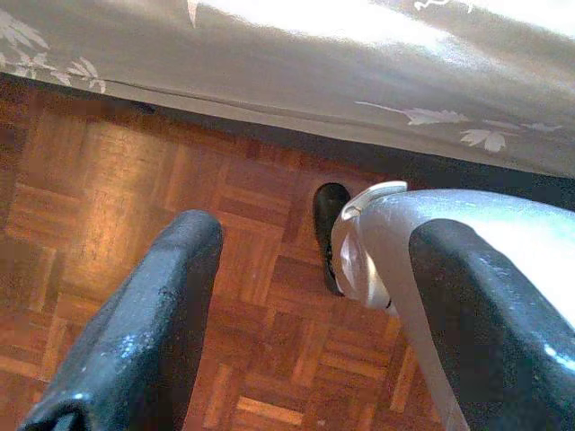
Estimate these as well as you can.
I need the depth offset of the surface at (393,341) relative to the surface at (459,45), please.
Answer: About 43.4 cm
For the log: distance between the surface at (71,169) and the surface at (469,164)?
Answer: About 67.3 cm
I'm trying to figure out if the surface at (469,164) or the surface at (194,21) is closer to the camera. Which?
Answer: The surface at (194,21)
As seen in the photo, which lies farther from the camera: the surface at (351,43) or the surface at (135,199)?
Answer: The surface at (135,199)
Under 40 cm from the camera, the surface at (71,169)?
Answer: No
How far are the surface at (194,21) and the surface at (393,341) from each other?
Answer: About 62.5 cm
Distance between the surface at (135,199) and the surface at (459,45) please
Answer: About 59.2 cm
